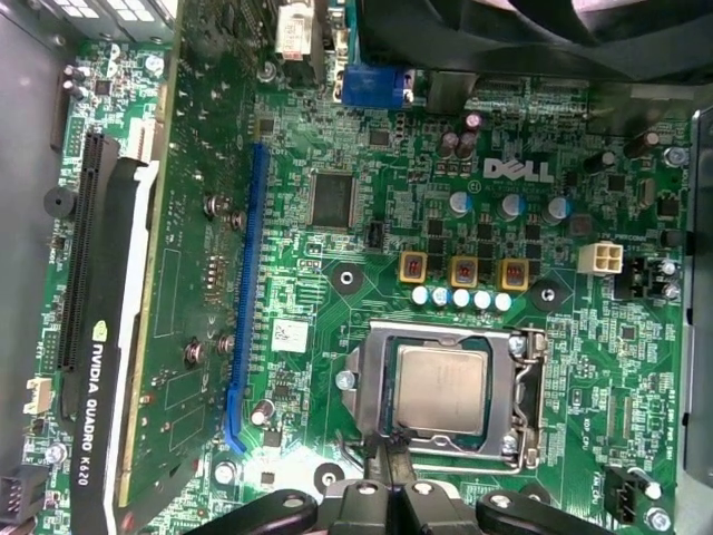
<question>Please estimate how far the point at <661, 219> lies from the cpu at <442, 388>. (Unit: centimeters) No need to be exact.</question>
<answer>around 10 cm</answer>
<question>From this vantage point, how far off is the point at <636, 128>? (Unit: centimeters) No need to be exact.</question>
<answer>around 16 cm</answer>
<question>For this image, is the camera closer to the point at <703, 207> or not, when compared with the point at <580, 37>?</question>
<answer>no</answer>
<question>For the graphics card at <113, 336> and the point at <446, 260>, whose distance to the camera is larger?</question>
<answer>the point at <446, 260></answer>
